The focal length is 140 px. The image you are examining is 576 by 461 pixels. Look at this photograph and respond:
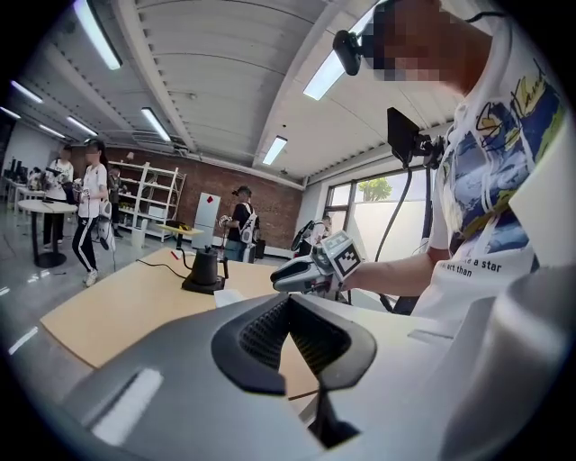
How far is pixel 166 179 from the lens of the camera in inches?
119.06

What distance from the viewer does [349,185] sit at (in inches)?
122.05

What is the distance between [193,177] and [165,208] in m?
1.176

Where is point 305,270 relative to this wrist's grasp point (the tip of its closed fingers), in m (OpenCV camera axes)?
(0.030, 0.036, 0.169)

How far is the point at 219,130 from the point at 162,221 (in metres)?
2.639

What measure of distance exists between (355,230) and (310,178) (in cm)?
232.7

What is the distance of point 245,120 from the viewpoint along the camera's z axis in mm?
2059

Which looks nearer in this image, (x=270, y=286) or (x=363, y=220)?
(x=270, y=286)

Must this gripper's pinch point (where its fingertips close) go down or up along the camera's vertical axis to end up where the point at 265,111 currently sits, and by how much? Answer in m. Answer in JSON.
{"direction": "up", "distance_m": 1.960}

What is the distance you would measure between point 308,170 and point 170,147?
397.2cm

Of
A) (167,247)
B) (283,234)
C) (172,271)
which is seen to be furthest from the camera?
(283,234)

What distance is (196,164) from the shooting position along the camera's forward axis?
10.990ft

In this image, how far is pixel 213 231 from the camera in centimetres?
331.0

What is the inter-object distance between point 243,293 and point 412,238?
235.6 centimetres

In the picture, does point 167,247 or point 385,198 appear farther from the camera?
point 167,247

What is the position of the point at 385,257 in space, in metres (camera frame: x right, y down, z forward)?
(1.683, 0.489, 2.013)

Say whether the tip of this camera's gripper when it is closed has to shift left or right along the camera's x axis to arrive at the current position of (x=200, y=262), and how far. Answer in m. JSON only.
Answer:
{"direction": "left", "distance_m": 0.407}

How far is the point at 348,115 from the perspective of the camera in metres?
1.511

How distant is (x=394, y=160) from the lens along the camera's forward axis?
1742 mm

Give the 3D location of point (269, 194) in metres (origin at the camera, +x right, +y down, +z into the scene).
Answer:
(-0.576, -1.108, 4.242)

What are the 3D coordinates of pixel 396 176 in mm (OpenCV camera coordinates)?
(1986, -962, 1998)

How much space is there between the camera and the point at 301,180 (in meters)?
4.484

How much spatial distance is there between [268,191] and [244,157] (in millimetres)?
1271

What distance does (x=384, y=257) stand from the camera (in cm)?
202.4

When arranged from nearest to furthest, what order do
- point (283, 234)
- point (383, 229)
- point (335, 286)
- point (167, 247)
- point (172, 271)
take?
point (335, 286), point (172, 271), point (383, 229), point (167, 247), point (283, 234)

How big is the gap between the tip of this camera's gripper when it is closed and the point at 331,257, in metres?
0.151

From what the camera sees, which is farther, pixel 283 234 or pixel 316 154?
pixel 283 234
